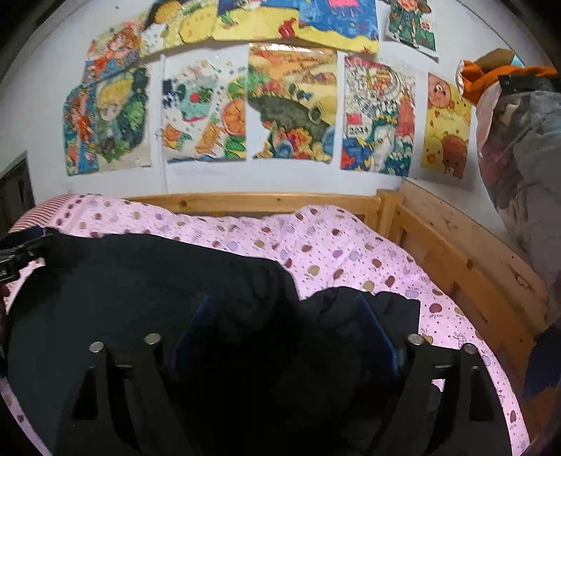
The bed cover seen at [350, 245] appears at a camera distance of 36.8 centimeters.
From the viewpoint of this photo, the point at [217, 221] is 44.5 centimeters away.
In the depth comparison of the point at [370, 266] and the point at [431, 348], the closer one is the point at [431, 348].
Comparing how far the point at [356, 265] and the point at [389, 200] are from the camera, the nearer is the point at [356, 265].
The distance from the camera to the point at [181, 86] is 46.9 centimeters.
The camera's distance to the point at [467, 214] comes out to 34.2 centimeters.
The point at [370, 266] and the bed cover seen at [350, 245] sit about 6.1 centimeters from each other.
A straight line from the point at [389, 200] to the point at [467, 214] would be 26.5 centimeters long.
